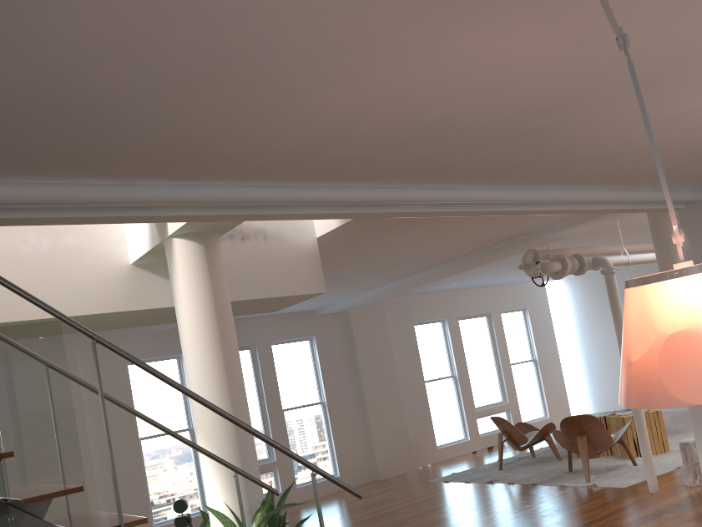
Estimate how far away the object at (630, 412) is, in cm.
934.1
